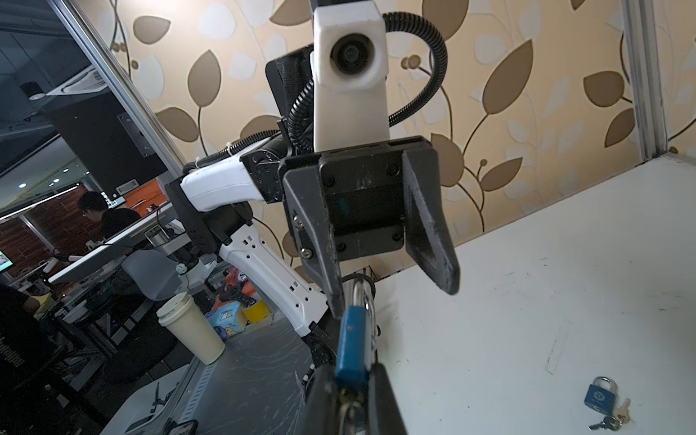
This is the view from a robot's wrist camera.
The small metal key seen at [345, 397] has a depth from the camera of 8.0 centimeters.
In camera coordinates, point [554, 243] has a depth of 59.9 centimeters.
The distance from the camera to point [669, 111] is 62.9 centimeters.
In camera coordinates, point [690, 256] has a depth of 44.9 centimeters.
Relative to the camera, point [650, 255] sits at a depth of 48.3 centimeters.
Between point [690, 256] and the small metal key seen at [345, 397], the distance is 63.8 centimeters.
